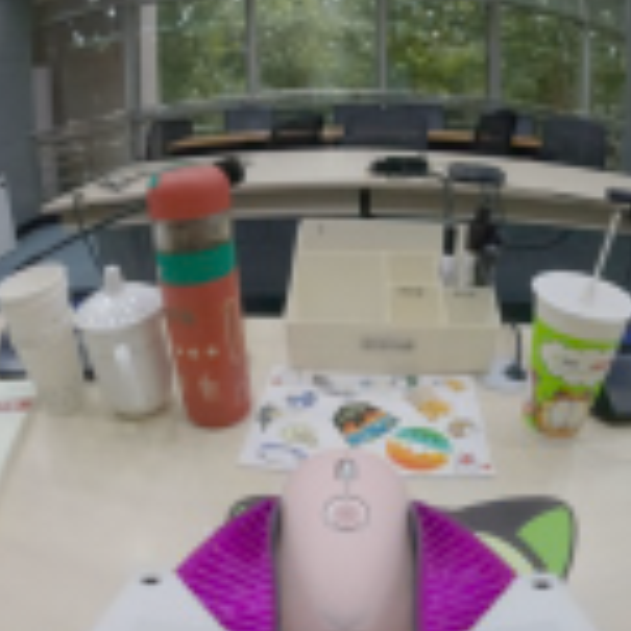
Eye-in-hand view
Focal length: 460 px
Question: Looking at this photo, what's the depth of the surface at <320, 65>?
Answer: Around 4.464 m.

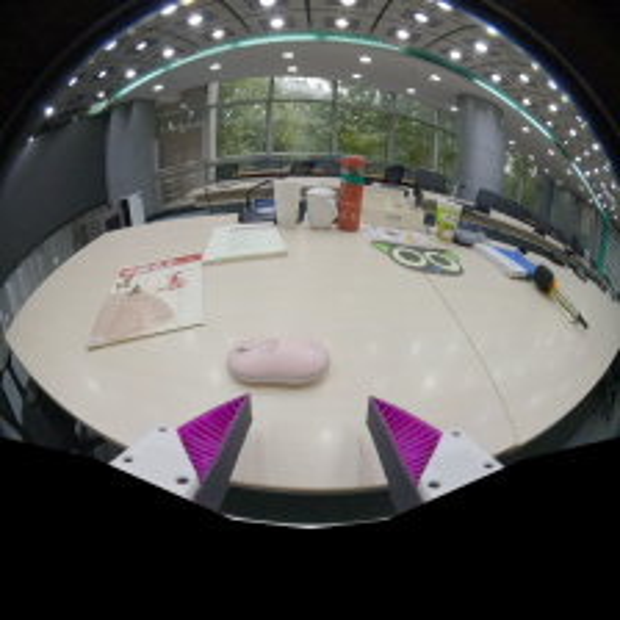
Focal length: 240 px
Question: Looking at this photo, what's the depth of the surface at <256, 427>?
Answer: Around 0.194 m.

